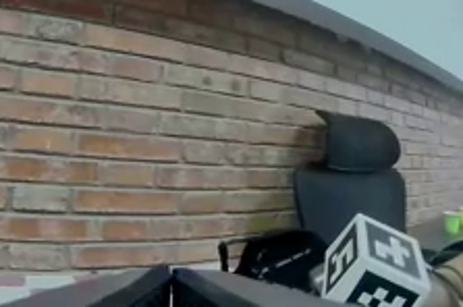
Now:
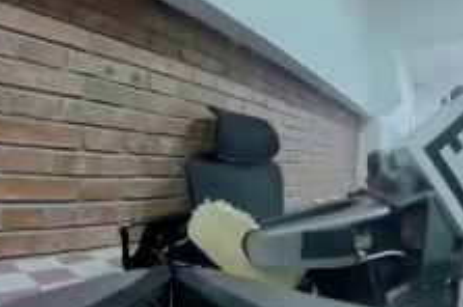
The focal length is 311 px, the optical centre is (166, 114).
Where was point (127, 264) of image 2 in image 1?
hidden
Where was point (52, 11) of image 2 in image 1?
[144, 27]
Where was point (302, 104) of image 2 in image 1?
[425, 101]
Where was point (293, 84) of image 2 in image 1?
[413, 78]
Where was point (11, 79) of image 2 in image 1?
[108, 97]
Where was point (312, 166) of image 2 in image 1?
[440, 172]
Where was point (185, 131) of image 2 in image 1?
[293, 139]
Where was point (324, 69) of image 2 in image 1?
[446, 59]
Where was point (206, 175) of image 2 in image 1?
[315, 186]
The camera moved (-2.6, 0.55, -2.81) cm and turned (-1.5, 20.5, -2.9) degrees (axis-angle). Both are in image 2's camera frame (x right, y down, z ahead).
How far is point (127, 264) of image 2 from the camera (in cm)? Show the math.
In image 1: hidden, so can't triangulate
Depth ≈ 60.8 cm
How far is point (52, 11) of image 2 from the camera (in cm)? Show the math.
In image 1: (144, 27)
Lens distortion: too large to triangulate
Depth ≈ 68.4 cm
